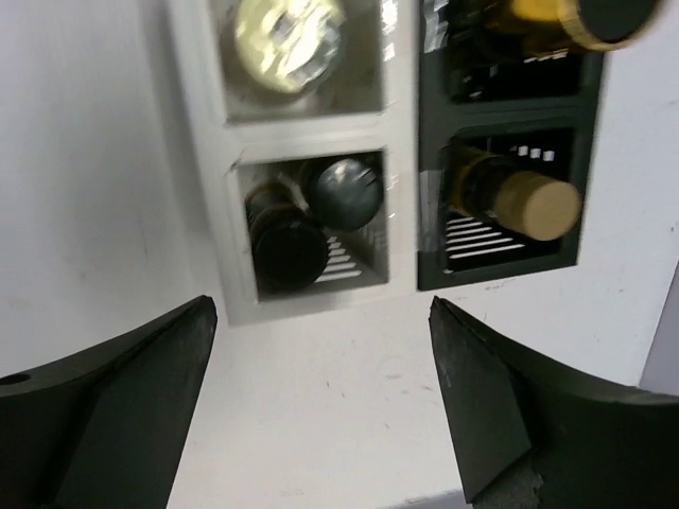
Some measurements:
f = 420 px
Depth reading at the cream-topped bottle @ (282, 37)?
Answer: around 17.5 cm
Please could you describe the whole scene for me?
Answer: A white rack and a black rack sit side by side on a pale surface, with bottle-like items resting in their compartments. Some of the items have dark tops, while others have tan or pale yellowish ones. Two dark gripper fingers reach in from the lower corners of the view.
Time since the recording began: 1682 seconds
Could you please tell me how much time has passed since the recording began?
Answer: 1682 seconds
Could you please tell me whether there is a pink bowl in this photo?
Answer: No, there is no pink bowl in the photo.
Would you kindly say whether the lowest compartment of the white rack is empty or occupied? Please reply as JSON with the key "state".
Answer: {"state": "occupied"}
